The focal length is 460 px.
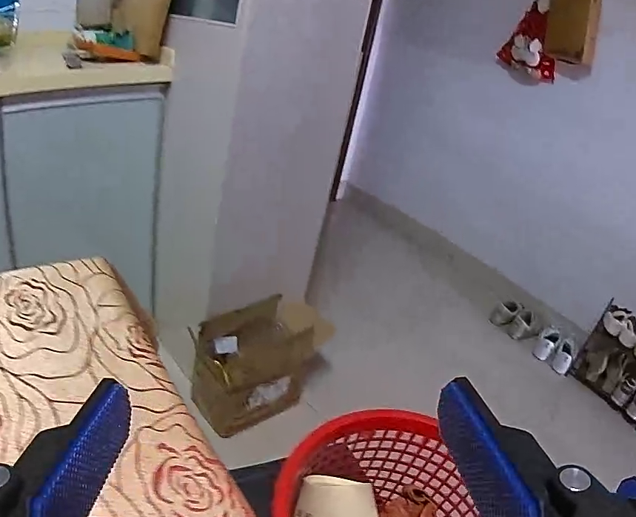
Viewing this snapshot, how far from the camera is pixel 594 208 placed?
1.58 m

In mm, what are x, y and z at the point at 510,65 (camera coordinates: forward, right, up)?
(1692, 827, 812)

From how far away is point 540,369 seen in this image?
1.56 meters

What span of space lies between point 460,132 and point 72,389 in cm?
198.5

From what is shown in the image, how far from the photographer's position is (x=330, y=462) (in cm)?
34.1

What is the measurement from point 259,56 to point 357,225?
1.54 metres

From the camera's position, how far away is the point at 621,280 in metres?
1.54

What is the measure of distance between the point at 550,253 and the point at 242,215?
4.649 feet

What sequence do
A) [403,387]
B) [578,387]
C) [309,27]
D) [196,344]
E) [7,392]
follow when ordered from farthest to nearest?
1. [578,387]
2. [403,387]
3. [196,344]
4. [309,27]
5. [7,392]

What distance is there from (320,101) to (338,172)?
1522mm

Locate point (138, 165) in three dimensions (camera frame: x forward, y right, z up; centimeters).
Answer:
(99.8, -41.9, 22.1)

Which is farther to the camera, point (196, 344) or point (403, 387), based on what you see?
point (403, 387)

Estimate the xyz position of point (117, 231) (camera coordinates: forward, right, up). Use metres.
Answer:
(1.053, -0.495, 0.069)

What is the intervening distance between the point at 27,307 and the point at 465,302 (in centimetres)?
175.3

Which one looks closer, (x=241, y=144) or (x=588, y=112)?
(x=241, y=144)

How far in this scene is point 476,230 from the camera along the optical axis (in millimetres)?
2029

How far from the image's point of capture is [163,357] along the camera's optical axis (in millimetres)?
1239

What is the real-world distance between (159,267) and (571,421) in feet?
4.69

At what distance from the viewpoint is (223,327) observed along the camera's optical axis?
3.527 feet

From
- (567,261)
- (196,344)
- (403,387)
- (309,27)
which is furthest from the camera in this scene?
(567,261)

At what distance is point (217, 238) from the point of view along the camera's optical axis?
941mm

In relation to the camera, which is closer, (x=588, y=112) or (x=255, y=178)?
(x=255, y=178)

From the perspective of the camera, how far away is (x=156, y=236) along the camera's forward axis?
113.9 centimetres
